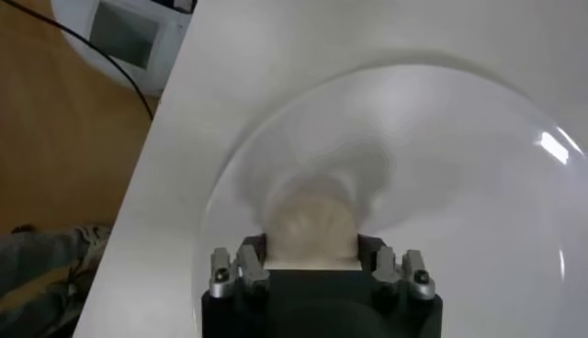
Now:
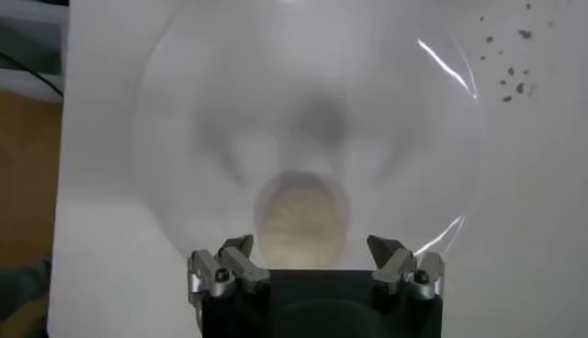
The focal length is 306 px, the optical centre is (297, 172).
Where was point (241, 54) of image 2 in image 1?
[341, 155]
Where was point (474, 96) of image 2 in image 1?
out of view
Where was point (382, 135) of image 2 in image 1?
[478, 288]
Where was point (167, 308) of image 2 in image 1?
out of view
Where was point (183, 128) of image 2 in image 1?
[255, 222]
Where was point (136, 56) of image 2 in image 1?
[227, 124]
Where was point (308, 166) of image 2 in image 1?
hidden
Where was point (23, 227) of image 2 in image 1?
[72, 191]
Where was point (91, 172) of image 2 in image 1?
[146, 234]
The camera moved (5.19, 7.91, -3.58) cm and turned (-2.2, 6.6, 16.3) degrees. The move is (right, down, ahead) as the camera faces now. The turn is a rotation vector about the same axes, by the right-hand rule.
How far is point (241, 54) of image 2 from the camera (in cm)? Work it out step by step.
In image 1: (341, 155)
Lens distortion: small
With the camera's turn undone = (341, 155) rotated by (2.2, -6.6, -16.3) degrees = (298, 137)
Parallax in y = 137 - 54 = 83 px
Pixels from centre = 137 - 172 = -35 px
Depth = (focal length * move down - pixels from centre * move ahead) / parallax = (306 * 7.91 - (-35) * (-3.58)) / 83 = (2420.46 - 125.3) / 83 = 2295.16 / 83 = 27.7 cm
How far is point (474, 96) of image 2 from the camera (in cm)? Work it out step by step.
In image 1: out of view, so can't triangulate
Depth ≈ 30.7 cm
